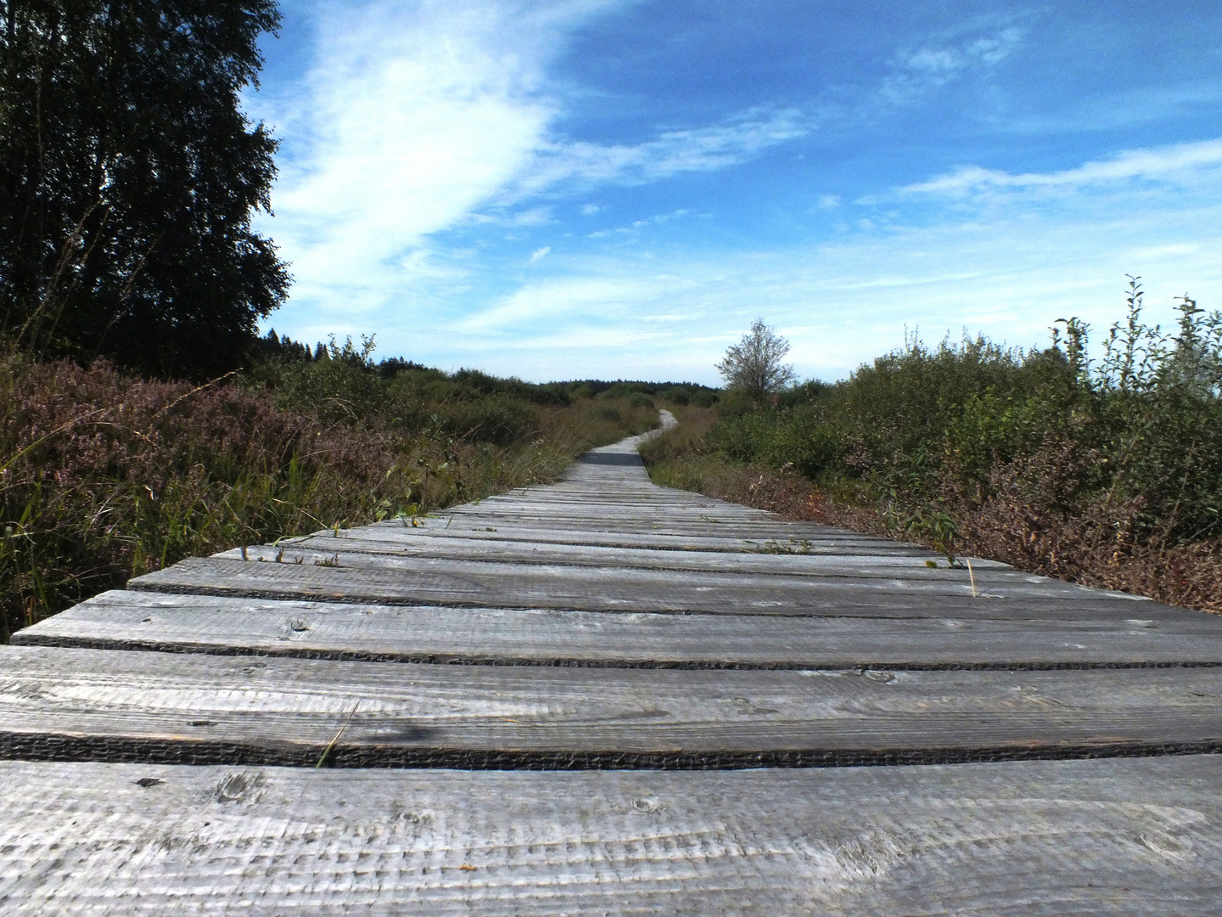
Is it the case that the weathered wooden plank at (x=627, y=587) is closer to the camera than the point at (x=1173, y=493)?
Yes
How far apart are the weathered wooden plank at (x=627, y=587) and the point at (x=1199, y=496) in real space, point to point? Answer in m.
0.97 m
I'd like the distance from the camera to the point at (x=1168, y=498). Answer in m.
1.32 m
